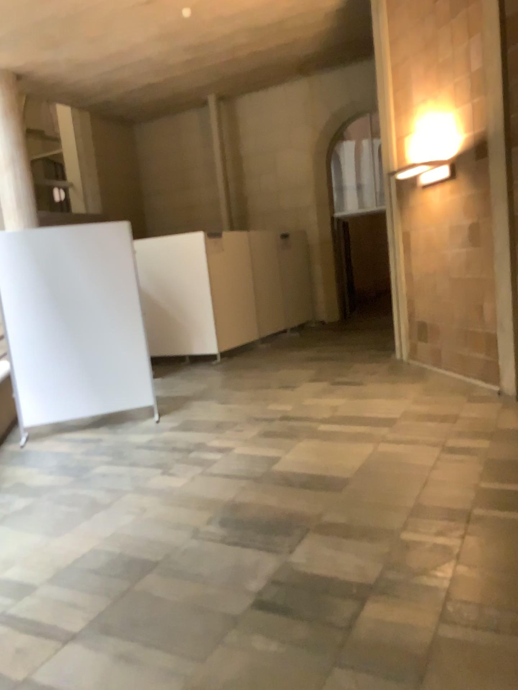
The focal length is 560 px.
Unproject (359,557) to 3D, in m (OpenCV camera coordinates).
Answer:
(0.47, 1.03, 2.69)

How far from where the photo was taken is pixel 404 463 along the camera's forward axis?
3.78 metres

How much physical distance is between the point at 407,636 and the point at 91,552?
66.6 inches

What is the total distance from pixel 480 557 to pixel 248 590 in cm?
107

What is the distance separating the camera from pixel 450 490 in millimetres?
3303

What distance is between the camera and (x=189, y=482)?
12.5 feet

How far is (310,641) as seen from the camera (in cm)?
214

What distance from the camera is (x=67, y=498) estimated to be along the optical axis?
12.4ft

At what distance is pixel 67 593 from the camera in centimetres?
263

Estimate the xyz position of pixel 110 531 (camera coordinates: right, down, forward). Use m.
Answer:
(-0.86, 1.08, 3.22)

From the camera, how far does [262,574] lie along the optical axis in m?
2.62

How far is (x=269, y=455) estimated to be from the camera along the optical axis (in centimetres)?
417

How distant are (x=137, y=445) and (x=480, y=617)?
320 cm

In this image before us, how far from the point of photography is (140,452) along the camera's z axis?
4.54m

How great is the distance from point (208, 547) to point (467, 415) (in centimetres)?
260

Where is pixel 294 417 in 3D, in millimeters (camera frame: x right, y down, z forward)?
(299, 658, 4953)
